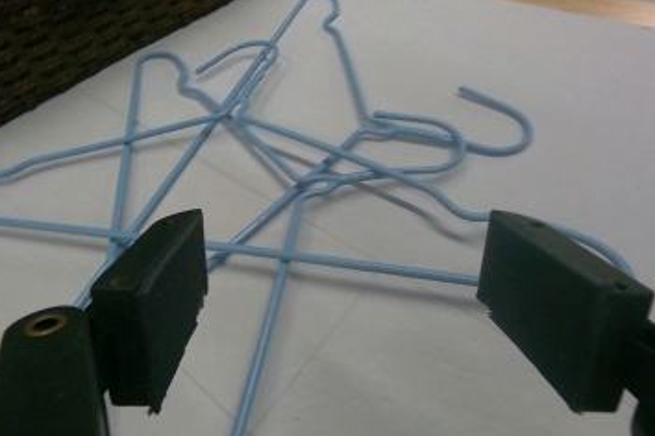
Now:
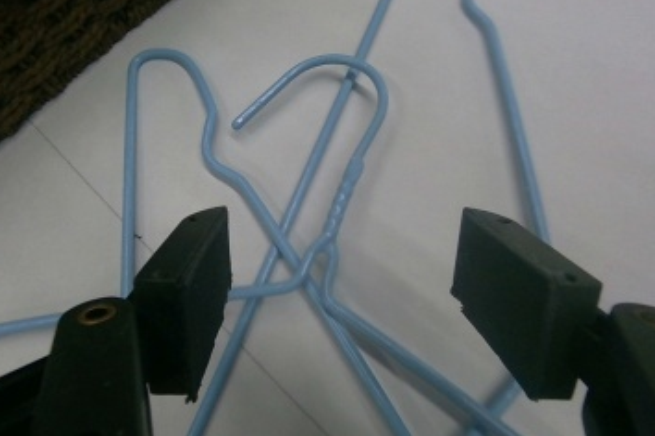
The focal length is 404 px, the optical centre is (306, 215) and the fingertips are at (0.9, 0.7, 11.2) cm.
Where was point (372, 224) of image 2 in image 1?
[272, 104]
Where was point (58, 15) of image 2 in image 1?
[101, 29]
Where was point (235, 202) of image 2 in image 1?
[196, 104]
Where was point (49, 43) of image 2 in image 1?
[94, 42]
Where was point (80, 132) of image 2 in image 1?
[106, 87]
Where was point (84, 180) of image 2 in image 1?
[106, 105]
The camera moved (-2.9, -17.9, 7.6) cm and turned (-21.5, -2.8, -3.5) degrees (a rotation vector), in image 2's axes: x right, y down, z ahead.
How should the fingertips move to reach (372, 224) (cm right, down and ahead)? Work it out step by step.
Same point in image 1: (272, 104)
Lens distortion: small
Corrected for the turn = (272, 104) rotated by (21.5, 2.8, 3.5) degrees = (301, -89)
Parallax in y = -89 − 224 = -313 px
Pixels from centre = -89 − 215 = -304 px
Depth = (focal length × move down − pixels from centre × move ahead) / parallax = (404 × (-17.9) − (-304) × 7.6) / (-313) = (-7231.6 − (-2310.4)) / (-313) = -4921.2 / (-313) = 15.7 cm
Right of the camera = (x − centre x) × depth / focal length = (372 − 306) × 15.7 / 404 = 2.6 cm
Down from the camera = (y − centre y) × depth / focal length = (224 − 215) × 15.7 / 404 = 0.3 cm
From the fingertips = (right, down, depth) − fingertips = (2.6, 0.3, 15.7) − (0.9, 0.7, 11.2) = (1.7, -0.4, 4.5) cm
If I closed now, would that point be between the fingertips? no
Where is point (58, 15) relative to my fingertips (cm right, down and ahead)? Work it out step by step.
Same point in image 1: (101, 29)
Lens distortion: small
Corrected for the turn = (101, 29) rotated by (21.5, 2.8, 3.5) degrees = (86, -214)
Parallax in y = -214 − 15 = -229 px
Pixels from centre = -214 − 215 = -429 px
Depth = (focal length × move down − pixels from centre × move ahead) / parallax = (404 × (-17.9) − (-429) × 7.6) / (-229) = (-7231.6 − (-3260.4)) / (-229) = -3971.2 / (-229) = 17.3 cm
Right of the camera ≈ -10.8 cm
Down from the camera ≈ -8.7 cm
From the fingertips = (right, down, depth) − fingertips = (-10.8, -8.7, 17.3) − (0.9, 0.7, 11.2) = (-11.7, -9.4, 6.1) cm
If I closed now, would that point be between the fingertips? no
